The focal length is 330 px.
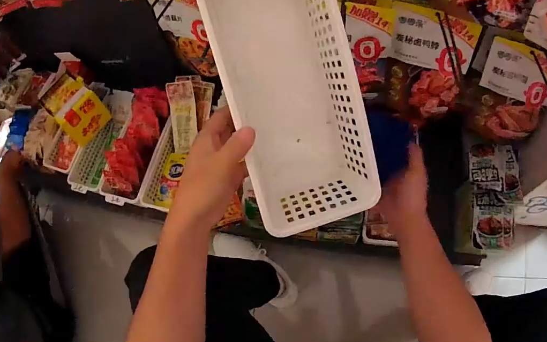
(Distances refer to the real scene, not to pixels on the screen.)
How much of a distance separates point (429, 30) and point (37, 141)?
1.041 meters

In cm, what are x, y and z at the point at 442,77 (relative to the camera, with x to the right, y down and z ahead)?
(33.5, -18.3, 57.1)

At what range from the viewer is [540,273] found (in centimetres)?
74.7

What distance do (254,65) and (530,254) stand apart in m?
0.990

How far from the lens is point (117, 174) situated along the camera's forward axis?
719mm

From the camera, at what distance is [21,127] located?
81.2cm

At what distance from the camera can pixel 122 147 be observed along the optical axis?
750mm

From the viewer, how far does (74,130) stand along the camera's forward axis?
748mm

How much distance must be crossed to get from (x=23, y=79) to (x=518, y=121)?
1504 mm

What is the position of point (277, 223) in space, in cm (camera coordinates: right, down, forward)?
(0.4, 5.4, 33.9)

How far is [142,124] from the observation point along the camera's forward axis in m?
0.769

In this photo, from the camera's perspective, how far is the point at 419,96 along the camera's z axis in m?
0.611

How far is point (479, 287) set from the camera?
70.6cm

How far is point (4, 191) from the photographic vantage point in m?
0.639

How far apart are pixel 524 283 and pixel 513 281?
0.170 feet

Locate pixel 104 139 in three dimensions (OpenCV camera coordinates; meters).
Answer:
(-0.490, -0.089, 0.862)
